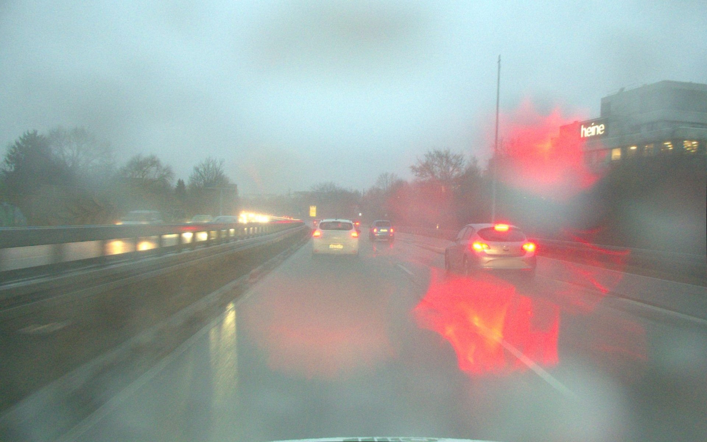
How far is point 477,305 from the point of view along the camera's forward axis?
560 inches

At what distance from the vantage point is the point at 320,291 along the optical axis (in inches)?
803

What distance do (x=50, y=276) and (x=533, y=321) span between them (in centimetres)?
1041

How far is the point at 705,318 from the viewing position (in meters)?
9.90

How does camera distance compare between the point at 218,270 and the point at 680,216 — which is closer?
the point at 218,270

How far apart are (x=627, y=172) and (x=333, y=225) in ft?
46.8

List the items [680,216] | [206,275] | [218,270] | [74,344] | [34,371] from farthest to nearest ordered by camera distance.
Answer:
1. [680,216]
2. [218,270]
3. [206,275]
4. [74,344]
5. [34,371]

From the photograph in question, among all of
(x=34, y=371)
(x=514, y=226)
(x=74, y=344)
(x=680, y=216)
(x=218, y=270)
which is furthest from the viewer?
(x=680, y=216)

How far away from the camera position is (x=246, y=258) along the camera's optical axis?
20.7 m

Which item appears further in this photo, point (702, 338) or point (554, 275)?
point (554, 275)

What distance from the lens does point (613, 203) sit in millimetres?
26850

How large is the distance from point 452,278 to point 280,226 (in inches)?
827

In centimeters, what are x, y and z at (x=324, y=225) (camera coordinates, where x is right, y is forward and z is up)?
(-118, 2049, -28)

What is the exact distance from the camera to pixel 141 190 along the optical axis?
5763 centimetres

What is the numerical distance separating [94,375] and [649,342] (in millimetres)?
6513

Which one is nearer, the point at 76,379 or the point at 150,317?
the point at 76,379

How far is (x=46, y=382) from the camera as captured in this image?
5203 millimetres

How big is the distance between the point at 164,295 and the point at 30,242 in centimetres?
462

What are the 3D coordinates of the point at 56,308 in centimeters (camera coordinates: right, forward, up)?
(-332, 651, -94)

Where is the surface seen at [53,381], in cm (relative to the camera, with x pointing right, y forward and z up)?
(-271, 526, -139)

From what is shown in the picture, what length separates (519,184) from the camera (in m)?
14.2

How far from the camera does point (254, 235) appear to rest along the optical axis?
23.4 m

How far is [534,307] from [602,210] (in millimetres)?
17240
